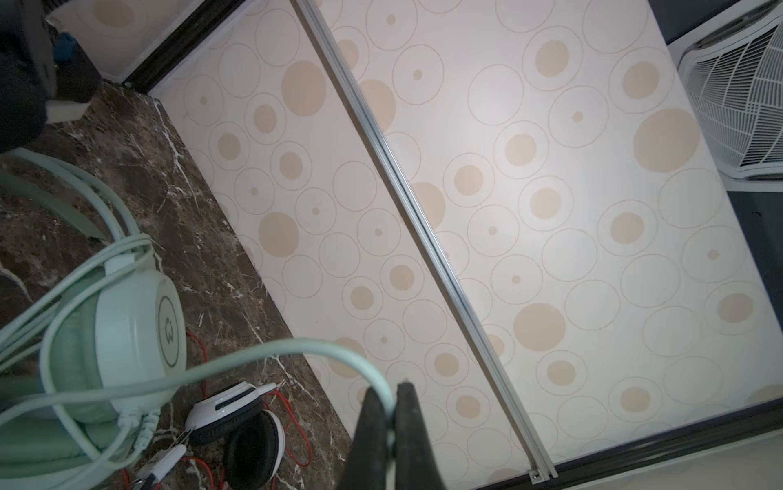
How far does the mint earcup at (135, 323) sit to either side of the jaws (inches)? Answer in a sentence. The side offset from the fingertips to the mint earcup at (135, 323) works out to 6.1 in to the left.
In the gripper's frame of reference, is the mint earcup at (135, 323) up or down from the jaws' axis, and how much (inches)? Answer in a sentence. The up/down offset of the mint earcup at (135, 323) from the tool axis, in the gripper frame, is 1.2 in down.
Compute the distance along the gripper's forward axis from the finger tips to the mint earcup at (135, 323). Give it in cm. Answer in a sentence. The mint earcup at (135, 323) lies ahead of the gripper tips, along the gripper axis, by 6.8 cm.
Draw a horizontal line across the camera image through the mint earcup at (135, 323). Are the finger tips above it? No.
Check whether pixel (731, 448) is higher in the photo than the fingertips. No.
